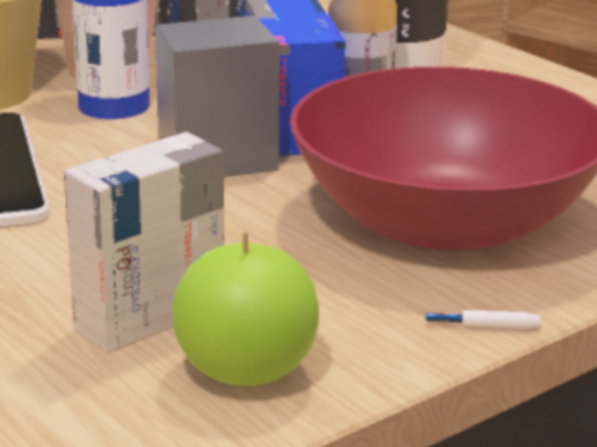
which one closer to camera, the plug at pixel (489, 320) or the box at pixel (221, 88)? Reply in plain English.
The plug is closer to the camera.
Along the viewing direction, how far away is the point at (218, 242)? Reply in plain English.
It's about 720 millimeters away.
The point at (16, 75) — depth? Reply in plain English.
Its depth is about 959 millimeters.
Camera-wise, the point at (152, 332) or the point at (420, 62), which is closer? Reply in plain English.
The point at (152, 332).
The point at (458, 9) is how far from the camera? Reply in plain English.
Around 1967 millimeters.
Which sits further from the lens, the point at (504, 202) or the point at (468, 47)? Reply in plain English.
I think the point at (468, 47).
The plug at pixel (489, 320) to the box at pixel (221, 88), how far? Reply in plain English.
That's roughly 223 millimeters.
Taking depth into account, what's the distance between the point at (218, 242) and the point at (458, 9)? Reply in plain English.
Looks like 1304 millimeters.
